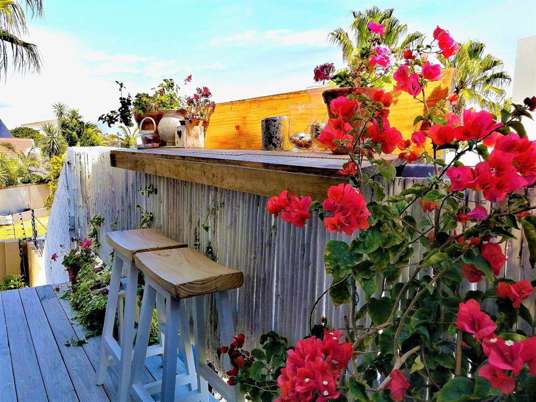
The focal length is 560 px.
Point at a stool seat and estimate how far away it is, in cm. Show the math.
Position in the image: (187, 273)
Edge pixels: (135, 262), (242, 283)
Span in the image = sqrt((242 - 135)^2 + (283 - 262)^2) = 109 px
Real span: about 41.1 cm
Distance = focal length * real span / span in the image = 560 * 41.1 / 109 = 211.2 cm
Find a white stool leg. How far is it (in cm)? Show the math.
Position in the image: (109, 318)
Edge pixels: (100, 384), (117, 255)
Span in the image = sqrt((117 - 100)^2 + (384 - 255)^2) = 130 px
Real span: about 64.2 cm
Distance = focal length * real span / span in the image = 560 * 64.2 / 130 = 276.6 cm
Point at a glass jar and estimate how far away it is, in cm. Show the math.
Position in the image: (300, 126)
Edge pixels: (298, 103), (301, 150)
Span in the image = sqrt((301 - 298)^2 + (150 - 103)^2) = 47 px
Real span: about 20.3 cm
Distance = focal length * real span / span in the image = 560 * 20.3 / 47 = 241.9 cm
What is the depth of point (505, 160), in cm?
128.1
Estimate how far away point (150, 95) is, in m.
3.382
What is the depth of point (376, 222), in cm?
142.4
